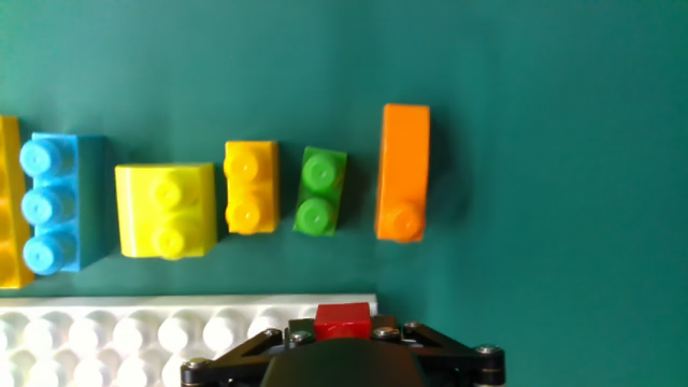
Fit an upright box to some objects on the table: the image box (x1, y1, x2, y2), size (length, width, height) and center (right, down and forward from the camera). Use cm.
yellow toy block: [224, 142, 280, 234], [6.0, 3.3, 5.9], [-6.2, -0.6, 34.4] cm
blue toy block: [19, 133, 113, 275], [9.2, 3.2, 6.1], [-19.1, 0.5, 34.4] cm
yellow toy block: [115, 163, 217, 260], [6.4, 6.2, 5.9], [-12.5, 1.1, 34.6] cm
orange toy block: [375, 104, 430, 243], [9.0, 3.4, 5.7], [4.1, -1.7, 34.5] cm
green toy block: [293, 147, 347, 235], [5.9, 3.1, 4.0], [-1.7, -0.3, 35.5] cm

